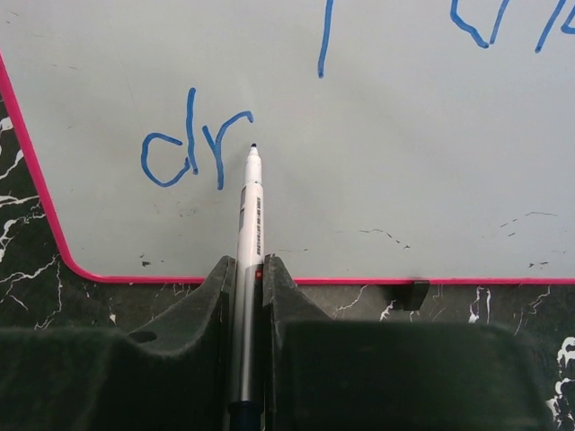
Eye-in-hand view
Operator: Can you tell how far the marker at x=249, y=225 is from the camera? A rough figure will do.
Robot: The marker at x=249, y=225 sits about 6 inches away.
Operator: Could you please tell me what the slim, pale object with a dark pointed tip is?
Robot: A marker.
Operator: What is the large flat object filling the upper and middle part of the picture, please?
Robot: A whiteboard.
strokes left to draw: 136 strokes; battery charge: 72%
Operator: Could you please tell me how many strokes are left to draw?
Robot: There are 136 strokes left to draw.
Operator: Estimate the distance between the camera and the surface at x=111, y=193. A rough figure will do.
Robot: That's 9 inches.
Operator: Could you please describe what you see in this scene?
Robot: A dark gripper is holding a white marker with its tip against a whiteboard that has a pink edge. The letters "dr" are written in blue near the tip, and parts of other blue strokes show at the top. Behind the board is a dark surface with white, marble-like veins.
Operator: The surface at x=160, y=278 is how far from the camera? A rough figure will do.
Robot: It's roughly 11 inches from the lens.
